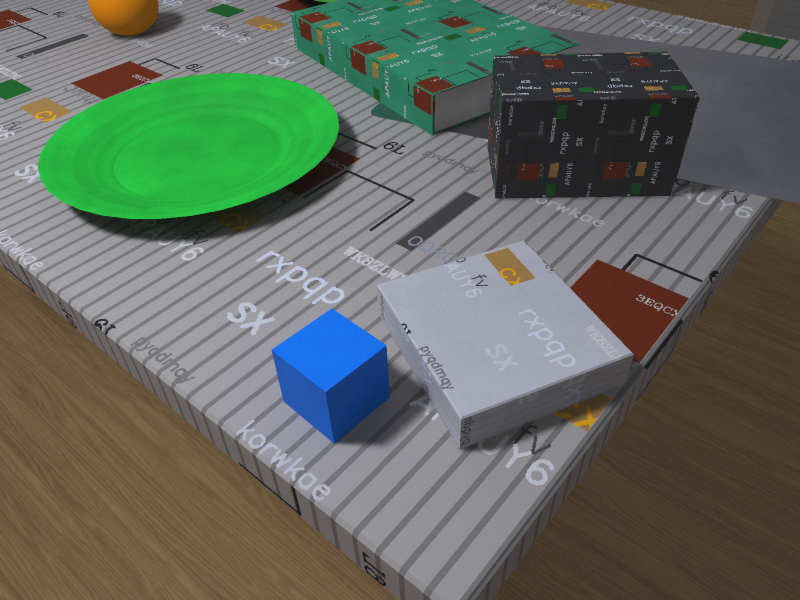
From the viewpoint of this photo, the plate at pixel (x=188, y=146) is 20 inches away.
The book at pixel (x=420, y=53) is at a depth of 21 inches.
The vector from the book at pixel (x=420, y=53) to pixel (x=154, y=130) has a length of 9 inches.
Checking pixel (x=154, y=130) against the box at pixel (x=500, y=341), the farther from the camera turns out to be pixel (x=154, y=130).
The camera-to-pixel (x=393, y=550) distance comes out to 10 inches.
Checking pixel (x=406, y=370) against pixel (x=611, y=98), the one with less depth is pixel (x=406, y=370).
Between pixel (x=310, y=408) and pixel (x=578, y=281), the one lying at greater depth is pixel (x=578, y=281).
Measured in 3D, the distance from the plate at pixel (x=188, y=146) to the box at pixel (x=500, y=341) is 12 inches.
